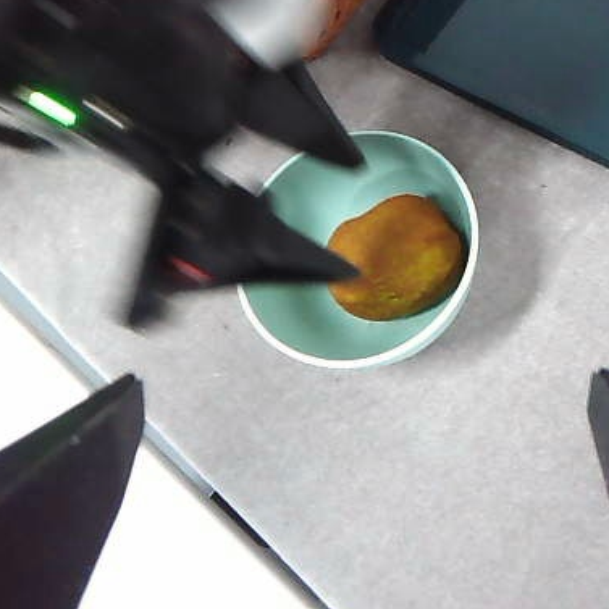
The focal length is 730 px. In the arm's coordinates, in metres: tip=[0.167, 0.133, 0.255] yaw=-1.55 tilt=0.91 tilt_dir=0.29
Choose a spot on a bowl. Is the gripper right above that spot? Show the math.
Bowl: at (315, 194)
Spot straight below the gripper: (539, 533)
Error right in the image ≈ -0.097 m
Error up in the image ≈ 0.167 m
Image right, in the arm's axes = (cos(yaw), sin(yaw)) = (cos(-1.55), sin(-1.55)) = (0.021, -1.000)
Image up, in the arm's axes = (-sin(yaw), cos(yaw)) = (1.000, 0.021)
Move = error right * image right + error up * image up = -0.097 * (0.021, -1.000) + 0.167 * (1.000, 0.021) = (0.165, 0.101) m
New position = tip + move = (0.167, 0.133) + (0.165, 0.101) = (0.332, 0.234) m
Distance to move = sqrt(0.165^2 + 0.101^2) = 0.193 m
Lined up (within 0.02 m)? 0.193 >= 0.02, so no
